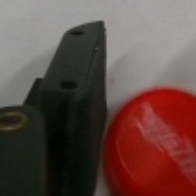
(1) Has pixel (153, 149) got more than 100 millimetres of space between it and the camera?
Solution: no
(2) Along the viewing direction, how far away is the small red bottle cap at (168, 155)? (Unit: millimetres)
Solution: I'd say 82 millimetres.
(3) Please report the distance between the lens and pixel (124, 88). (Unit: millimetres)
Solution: It's about 113 millimetres away.
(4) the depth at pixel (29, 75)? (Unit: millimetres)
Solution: I'd say 112 millimetres.
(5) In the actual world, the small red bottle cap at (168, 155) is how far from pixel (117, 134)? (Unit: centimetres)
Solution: 1.1 centimetres
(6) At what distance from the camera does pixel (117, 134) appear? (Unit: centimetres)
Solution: Its depth is about 8.5 centimetres.
